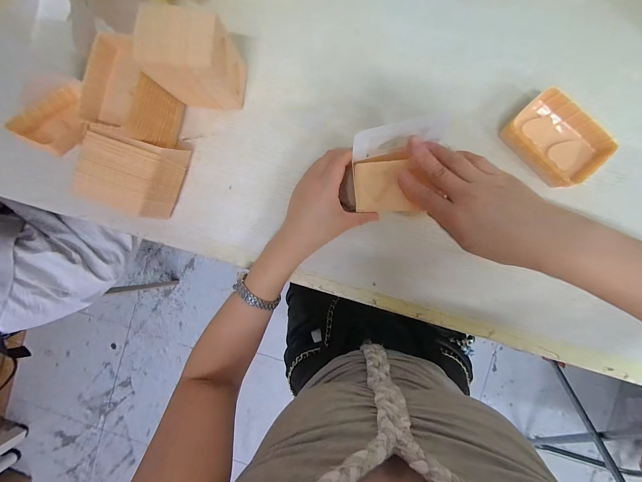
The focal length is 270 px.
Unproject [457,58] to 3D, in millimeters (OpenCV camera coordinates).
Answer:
(173, -231, 347)

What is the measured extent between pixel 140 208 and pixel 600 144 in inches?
20.77

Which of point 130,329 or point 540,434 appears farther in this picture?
point 130,329

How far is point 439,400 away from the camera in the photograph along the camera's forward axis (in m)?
0.251

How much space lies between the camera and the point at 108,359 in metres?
1.189

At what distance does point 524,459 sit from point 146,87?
0.492 m

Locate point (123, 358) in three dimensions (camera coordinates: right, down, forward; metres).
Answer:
(-0.847, 0.502, 1.173)

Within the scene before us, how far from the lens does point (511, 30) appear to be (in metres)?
0.336

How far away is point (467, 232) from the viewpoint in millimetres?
255

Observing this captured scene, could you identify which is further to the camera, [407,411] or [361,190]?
[361,190]

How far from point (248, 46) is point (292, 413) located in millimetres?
439

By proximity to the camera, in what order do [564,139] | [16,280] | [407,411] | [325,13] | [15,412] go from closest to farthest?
[407,411], [564,139], [325,13], [16,280], [15,412]

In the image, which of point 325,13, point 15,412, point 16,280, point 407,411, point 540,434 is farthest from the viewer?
point 15,412

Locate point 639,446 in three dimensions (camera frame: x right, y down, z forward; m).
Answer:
(1.148, 0.739, 0.986)

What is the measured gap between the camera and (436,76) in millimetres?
350

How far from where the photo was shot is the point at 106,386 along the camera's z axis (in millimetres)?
1213

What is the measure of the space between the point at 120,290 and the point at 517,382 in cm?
163.5

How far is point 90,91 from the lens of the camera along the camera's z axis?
0.312 meters

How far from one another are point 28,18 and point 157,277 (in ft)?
3.076

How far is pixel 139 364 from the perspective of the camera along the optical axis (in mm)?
1156

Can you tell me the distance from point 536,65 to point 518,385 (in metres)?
1.134

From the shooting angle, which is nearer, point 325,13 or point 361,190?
point 361,190

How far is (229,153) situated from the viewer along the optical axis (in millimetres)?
373
